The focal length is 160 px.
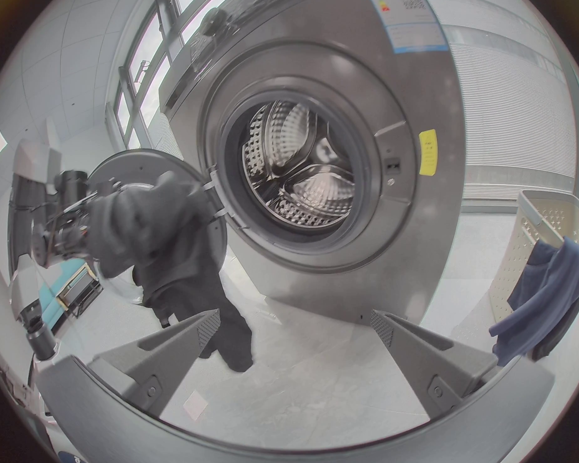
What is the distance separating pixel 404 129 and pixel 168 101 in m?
0.51

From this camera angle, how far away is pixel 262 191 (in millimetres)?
561

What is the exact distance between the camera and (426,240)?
0.21m

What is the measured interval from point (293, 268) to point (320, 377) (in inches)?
12.88

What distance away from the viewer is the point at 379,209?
0.760ft

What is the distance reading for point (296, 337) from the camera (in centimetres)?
48.4

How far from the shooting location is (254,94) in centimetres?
21.1

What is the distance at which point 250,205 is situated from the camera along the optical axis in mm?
422

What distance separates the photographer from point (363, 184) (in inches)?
8.66

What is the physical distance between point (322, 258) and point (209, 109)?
0.41m

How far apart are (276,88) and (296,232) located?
1.036ft

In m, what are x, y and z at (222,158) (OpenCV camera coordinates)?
(-0.149, -0.162, 0.326)

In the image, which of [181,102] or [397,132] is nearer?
[397,132]

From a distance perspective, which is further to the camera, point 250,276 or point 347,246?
point 250,276

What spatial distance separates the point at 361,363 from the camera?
1.144ft

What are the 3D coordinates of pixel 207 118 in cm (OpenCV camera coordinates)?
(-17.6, -24.3, 28.2)

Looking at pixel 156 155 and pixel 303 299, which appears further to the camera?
pixel 303 299

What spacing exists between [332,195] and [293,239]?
27.0 cm

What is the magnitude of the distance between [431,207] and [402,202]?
4.3cm

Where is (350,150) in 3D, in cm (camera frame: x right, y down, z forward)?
(8.4, -11.1, 20.1)

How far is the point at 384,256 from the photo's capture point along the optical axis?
0.869ft

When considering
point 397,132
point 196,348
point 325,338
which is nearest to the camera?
point 196,348

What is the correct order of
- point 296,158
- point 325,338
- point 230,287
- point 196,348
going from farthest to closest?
1. point 230,287
2. point 296,158
3. point 325,338
4. point 196,348
